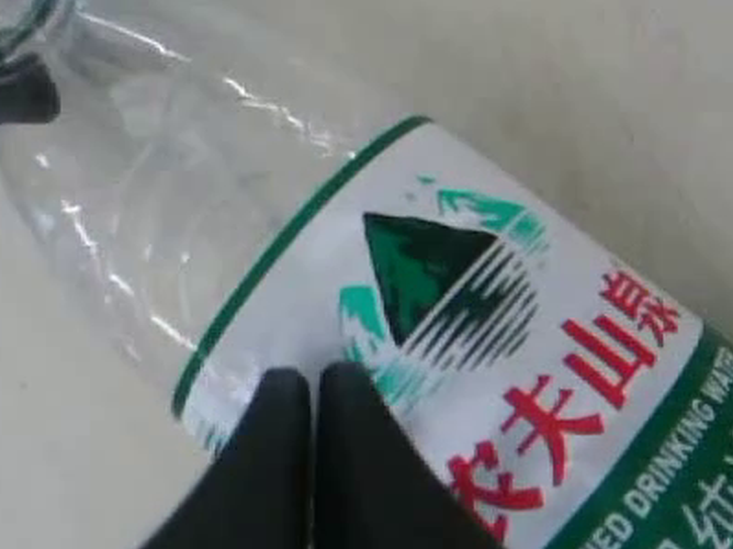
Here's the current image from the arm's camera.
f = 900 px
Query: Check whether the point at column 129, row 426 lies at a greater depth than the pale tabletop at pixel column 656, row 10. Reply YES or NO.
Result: YES
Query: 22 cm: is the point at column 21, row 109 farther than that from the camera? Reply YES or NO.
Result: NO
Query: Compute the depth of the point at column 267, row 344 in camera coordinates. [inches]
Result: 5.1
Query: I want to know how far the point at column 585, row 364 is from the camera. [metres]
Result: 0.117
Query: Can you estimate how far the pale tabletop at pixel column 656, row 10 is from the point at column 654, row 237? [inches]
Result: 1.5
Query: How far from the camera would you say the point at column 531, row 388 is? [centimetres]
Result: 11.6
